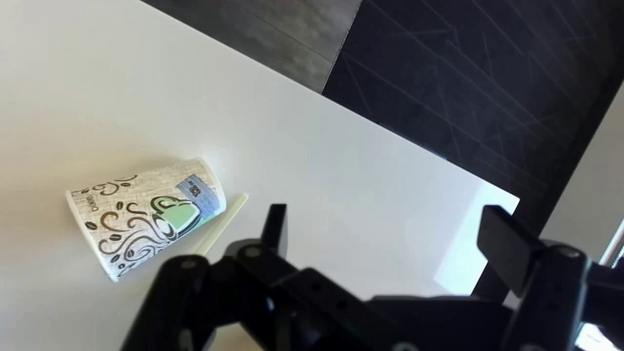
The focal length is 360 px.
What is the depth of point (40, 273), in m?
0.34
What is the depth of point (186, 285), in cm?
9.8
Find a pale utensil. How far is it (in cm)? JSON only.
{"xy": [222, 226], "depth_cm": 41.0}
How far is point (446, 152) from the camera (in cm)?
180.3
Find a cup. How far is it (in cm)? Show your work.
Location: (146, 215)
Edges: (86, 239), (209, 169)
Span in the image = sqrt((209 - 86)^2 + (239 - 169)^2) = 142 px
Real span: about 11.2 cm
Distance = focal length * real span / span in the image = 360 * 11.2 / 142 = 28.4 cm
